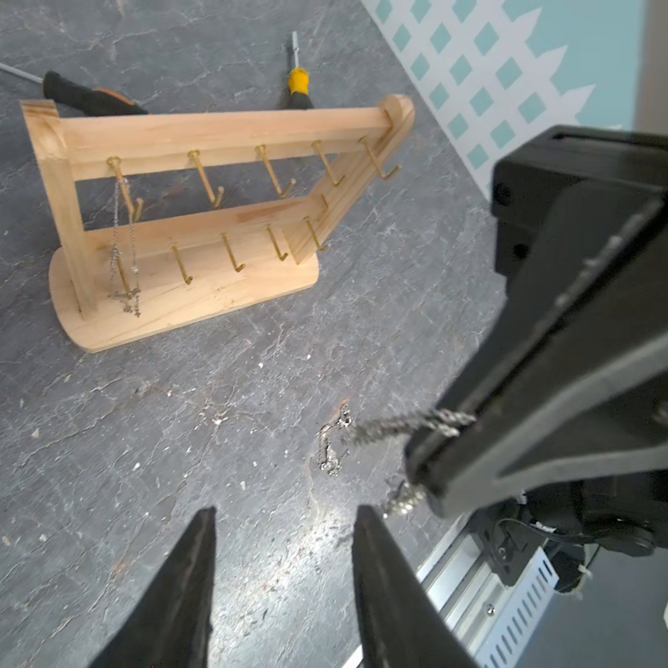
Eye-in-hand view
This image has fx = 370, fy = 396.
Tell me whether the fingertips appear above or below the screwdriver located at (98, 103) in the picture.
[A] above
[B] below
B
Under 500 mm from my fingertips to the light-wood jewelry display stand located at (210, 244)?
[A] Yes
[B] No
A
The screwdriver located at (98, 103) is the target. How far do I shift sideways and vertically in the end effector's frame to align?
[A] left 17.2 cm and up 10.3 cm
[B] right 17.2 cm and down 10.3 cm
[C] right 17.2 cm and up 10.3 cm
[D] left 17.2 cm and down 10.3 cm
A
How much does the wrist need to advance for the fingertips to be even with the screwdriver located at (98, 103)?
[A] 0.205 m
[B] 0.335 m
B
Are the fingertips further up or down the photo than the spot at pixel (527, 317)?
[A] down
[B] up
A
